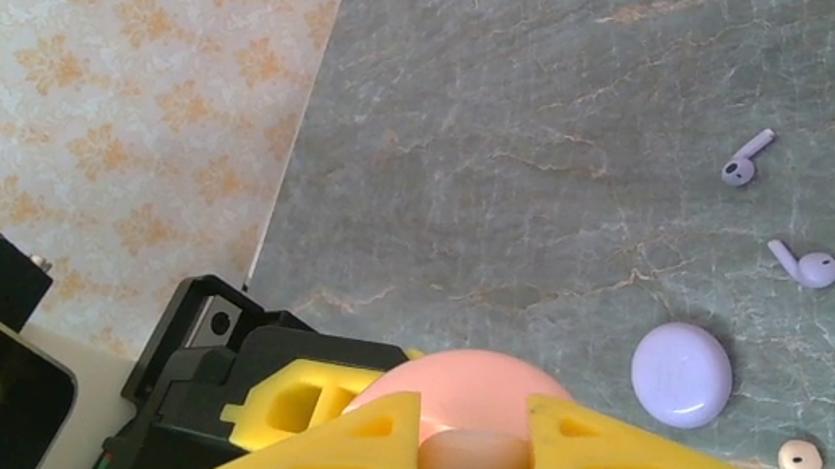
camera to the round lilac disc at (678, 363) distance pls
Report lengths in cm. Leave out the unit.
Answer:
30.2
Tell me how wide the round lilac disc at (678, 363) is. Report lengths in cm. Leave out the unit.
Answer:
4.8
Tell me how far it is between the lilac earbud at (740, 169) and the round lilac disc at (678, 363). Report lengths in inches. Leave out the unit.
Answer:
3.9
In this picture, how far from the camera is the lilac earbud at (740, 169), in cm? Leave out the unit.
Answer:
30.8
